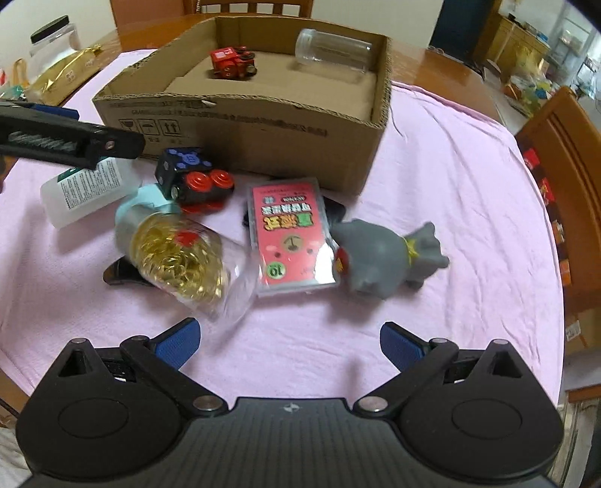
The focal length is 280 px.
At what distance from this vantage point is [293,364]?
0.564 ft

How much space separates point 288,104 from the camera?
0.157 m

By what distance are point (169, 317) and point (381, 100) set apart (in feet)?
0.741

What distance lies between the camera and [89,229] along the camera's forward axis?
0.204 m

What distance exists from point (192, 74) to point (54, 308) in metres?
0.312

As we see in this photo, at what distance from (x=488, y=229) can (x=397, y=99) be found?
0.204 m

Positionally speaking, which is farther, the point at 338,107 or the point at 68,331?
the point at 338,107

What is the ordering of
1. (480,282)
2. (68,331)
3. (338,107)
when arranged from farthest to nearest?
(338,107) > (480,282) > (68,331)

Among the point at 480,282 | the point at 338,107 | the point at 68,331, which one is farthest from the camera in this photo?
the point at 338,107

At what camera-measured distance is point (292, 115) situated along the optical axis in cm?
16.4

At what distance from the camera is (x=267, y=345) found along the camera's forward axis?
17.7 cm

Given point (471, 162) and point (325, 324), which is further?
point (471, 162)

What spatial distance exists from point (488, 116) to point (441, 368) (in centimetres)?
46.2

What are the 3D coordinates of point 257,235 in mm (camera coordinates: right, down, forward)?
(-22, -15, 189)

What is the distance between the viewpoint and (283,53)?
0.326 m

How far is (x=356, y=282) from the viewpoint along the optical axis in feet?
0.520

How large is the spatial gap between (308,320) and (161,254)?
103 mm

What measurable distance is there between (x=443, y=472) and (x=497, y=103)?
314.1 centimetres

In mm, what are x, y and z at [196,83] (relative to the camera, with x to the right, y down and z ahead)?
(-110, -205, 268)

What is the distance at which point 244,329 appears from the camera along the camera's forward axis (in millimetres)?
180

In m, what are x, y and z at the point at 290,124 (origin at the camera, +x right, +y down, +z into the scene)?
(0.000, -0.089, 0.171)

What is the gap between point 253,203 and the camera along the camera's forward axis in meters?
0.199

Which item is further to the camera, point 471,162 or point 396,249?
point 471,162
